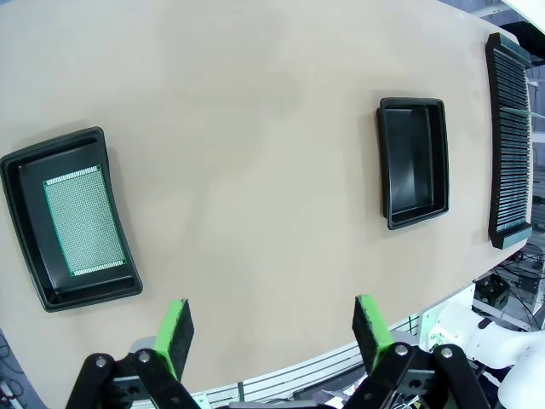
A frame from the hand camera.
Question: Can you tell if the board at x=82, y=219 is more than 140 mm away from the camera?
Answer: yes

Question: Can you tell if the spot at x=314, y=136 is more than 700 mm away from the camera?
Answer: no

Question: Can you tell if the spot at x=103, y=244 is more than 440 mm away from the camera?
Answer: no

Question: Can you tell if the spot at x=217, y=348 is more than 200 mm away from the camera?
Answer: yes

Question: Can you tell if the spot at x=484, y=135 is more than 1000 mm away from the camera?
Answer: no

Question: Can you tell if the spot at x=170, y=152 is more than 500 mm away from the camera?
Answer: no

